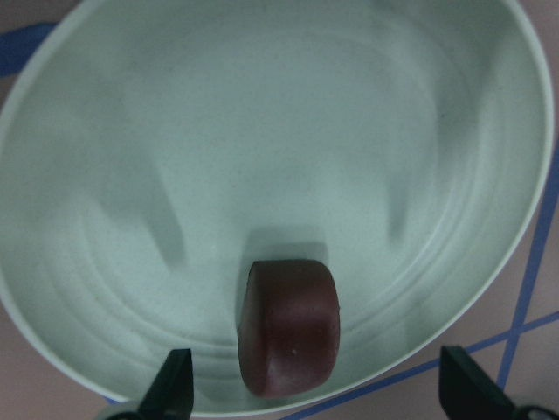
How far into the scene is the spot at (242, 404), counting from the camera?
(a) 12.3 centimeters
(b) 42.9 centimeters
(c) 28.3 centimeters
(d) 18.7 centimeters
d
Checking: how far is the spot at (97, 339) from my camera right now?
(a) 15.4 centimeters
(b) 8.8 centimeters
a
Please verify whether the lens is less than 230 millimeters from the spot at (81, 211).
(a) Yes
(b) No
a
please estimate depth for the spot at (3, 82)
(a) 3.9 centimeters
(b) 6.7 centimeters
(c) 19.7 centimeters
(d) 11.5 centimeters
d
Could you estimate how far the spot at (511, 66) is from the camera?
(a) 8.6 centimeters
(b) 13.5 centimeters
b
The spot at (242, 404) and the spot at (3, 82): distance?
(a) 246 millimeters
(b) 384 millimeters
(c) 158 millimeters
c
